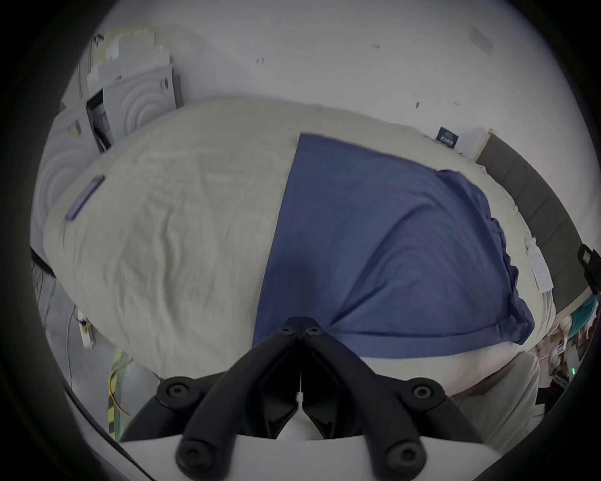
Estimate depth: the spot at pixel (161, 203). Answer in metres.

0.234

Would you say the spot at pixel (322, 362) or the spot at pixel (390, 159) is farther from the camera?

spot at pixel (390, 159)

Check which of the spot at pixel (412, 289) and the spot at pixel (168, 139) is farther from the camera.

spot at pixel (168, 139)

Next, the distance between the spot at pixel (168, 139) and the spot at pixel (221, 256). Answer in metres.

0.492

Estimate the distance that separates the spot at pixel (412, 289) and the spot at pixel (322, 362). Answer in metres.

0.187

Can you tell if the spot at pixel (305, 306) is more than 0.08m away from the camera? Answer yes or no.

yes

